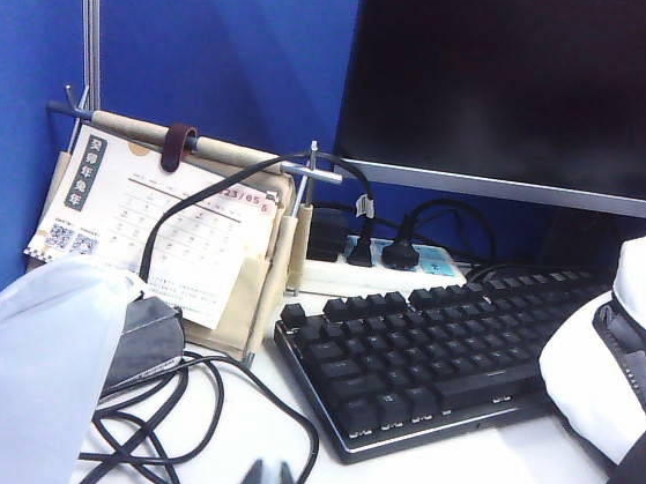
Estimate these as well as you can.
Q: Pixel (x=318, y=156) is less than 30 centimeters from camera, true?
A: no
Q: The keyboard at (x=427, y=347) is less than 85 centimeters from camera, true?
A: yes
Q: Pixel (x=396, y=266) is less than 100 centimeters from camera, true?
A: yes
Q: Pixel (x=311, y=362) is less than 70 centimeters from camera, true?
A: yes
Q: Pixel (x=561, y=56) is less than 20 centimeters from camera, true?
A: no
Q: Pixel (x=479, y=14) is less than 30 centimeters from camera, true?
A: no
